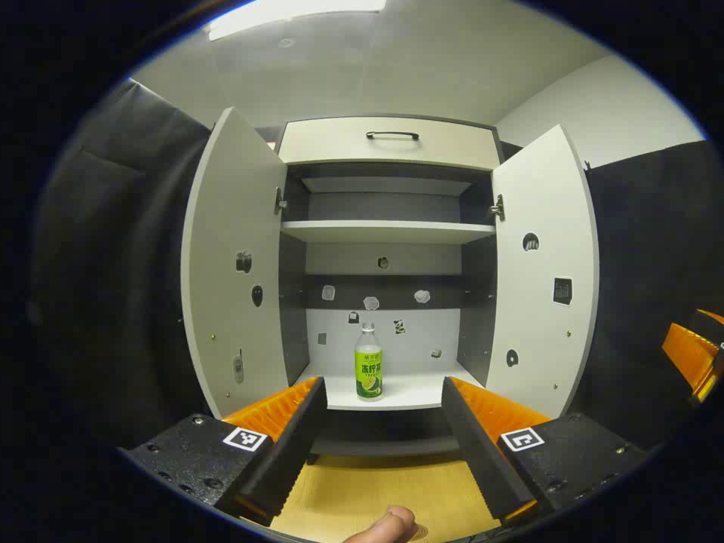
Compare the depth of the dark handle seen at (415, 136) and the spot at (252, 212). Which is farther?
dark handle seen at (415, 136)

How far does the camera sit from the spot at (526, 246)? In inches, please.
13.9

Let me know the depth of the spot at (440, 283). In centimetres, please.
72.6

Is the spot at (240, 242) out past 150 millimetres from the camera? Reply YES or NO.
YES.

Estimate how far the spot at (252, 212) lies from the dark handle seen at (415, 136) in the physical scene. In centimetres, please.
38.1

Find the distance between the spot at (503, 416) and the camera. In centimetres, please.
8.1

